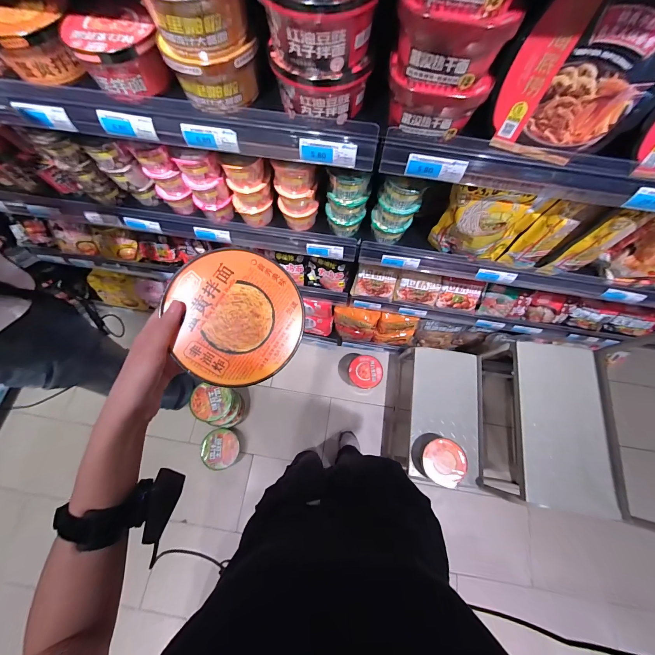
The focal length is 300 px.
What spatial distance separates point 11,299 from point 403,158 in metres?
0.794

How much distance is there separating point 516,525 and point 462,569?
29.5 centimetres

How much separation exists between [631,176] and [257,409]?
1.420 metres

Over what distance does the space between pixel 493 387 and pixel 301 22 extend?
5.169 ft

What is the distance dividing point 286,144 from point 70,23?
1.177 feet

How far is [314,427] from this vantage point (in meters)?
1.414

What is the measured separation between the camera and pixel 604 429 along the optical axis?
0.889 meters

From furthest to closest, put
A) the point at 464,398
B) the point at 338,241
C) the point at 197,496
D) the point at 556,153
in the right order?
1. the point at 197,496
2. the point at 464,398
3. the point at 338,241
4. the point at 556,153

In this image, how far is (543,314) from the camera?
3.271 ft

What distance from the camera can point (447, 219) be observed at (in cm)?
67.8

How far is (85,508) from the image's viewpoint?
27.1 centimetres

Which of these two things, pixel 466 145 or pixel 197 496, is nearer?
pixel 466 145

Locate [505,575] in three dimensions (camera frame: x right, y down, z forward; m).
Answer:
(0.736, 1.027, 1.225)

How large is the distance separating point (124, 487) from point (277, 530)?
8.82 inches

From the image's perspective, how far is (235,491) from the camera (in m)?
1.305

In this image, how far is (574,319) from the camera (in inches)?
40.26

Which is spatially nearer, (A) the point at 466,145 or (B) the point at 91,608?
(B) the point at 91,608

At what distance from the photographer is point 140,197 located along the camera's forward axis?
0.776 metres

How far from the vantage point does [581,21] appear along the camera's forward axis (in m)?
0.357

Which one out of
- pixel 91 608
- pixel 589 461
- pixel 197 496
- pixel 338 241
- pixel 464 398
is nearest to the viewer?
pixel 91 608

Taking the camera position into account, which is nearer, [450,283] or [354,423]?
[450,283]

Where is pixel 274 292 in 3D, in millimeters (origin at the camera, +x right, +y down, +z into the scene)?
(-59, -39, 329)

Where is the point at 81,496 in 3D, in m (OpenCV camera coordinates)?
(-0.226, 0.155, 0.272)
